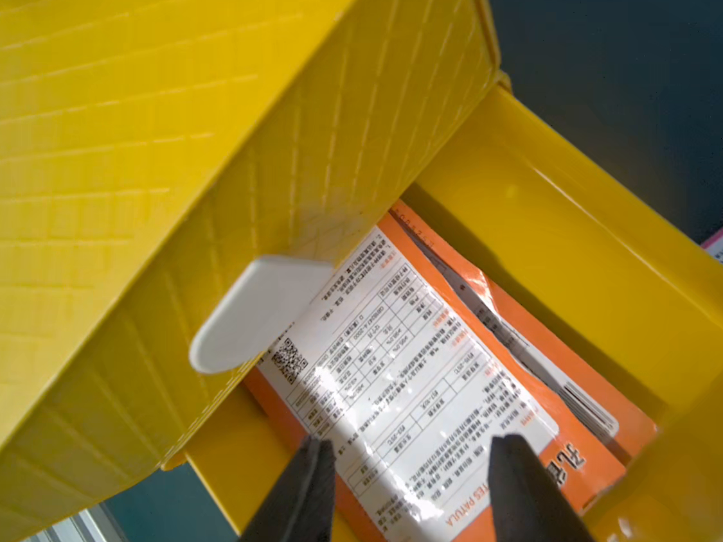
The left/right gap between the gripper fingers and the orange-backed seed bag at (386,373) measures 1.3 cm left.
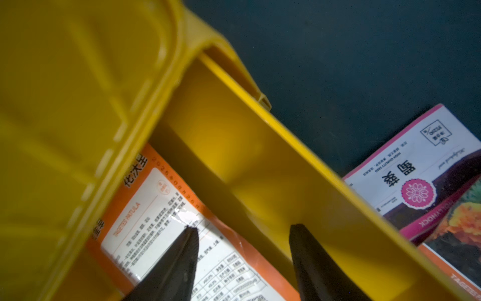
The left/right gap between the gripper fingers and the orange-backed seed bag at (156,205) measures 5.8 cm left.
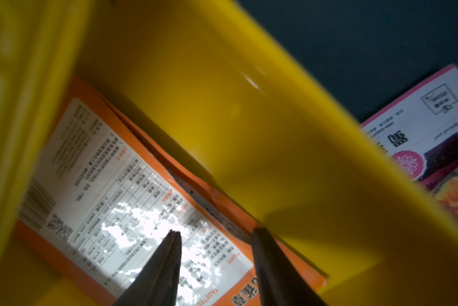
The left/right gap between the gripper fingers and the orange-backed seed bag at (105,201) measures 7.4 cm left.
